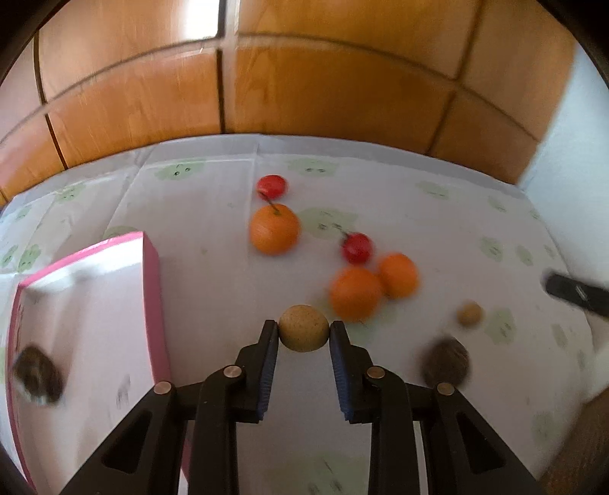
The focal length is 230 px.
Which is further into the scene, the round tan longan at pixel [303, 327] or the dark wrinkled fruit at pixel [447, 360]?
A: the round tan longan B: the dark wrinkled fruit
B
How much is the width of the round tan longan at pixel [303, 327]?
25 mm
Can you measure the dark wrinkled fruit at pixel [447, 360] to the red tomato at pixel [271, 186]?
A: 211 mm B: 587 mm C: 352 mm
A
